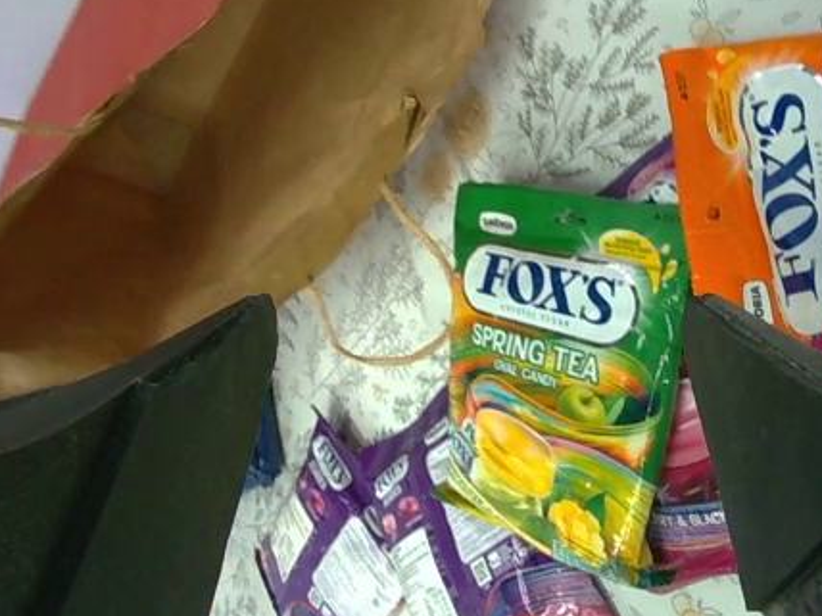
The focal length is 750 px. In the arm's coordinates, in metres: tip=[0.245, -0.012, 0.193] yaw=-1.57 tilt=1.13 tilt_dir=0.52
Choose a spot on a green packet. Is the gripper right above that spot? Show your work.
Green packet: pixel (573, 283)
Spot straight below the gripper: (812, 273)
Offset right in the image ≈ -0.099 m
Offset up in the image ≈ -0.007 m
Image right, in the arm's axes = (cos(yaw), sin(yaw)) = (cos(-1.57), sin(-1.57)) = (0.001, -1.000)
Image up, in the arm's axes = (-sin(yaw), cos(yaw)) = (1.000, 0.001)
Move = offset right × image right + offset up × image up = -0.099 × (0.001, -1.000) + (-0.007) × (1.000, 0.001) = (-0.007, 0.099) m
Target = tip + move = (0.245, -0.012) + (-0.007, 0.099) = (0.238, 0.087) m
Length of the move = √((-0.007)² + 0.099²) = 0.099 m
Lined up (within 0.02 m)? 0.099 ≥ 0.02, so no
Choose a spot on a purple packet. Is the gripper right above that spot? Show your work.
Purple packet: pixel (329, 576)
Spot straight below the gripper: (812, 273)
Offset right in the image ≈ -0.321 m
Offset up in the image ≈ -0.209 m
Image right, in the arm's axes = (cos(yaw), sin(yaw)) = (cos(-1.57), sin(-1.57)) = (0.001, -1.000)
Image up, in the arm's axes = (-sin(yaw), cos(yaw)) = (1.000, 0.001)
Move = offset right × image right + offset up × image up = -0.321 × (0.001, -1.000) + (-0.209) × (1.000, 0.001) = (-0.209, 0.321) m
Target = tip + move = (0.245, -0.012) + (-0.209, 0.321) = (0.036, 0.309) m
Length of the move = √((-0.209)² + 0.321²) = 0.383 m
Lined up (within 0.02 m)? 0.383 ≥ 0.02, so no
